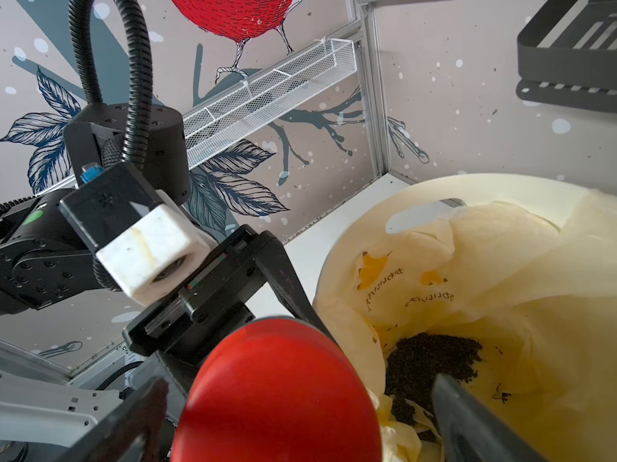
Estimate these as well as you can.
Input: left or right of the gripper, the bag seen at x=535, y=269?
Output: Should be right.
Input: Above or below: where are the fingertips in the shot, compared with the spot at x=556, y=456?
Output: The fingertips appear above the spot at x=556, y=456 in the shot.
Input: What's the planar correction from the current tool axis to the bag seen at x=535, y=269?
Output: Shift 23.9 cm right and 6.2 cm down.
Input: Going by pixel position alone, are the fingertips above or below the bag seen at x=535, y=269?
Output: In the photo, the fingertips are below the bag seen at x=535, y=269.
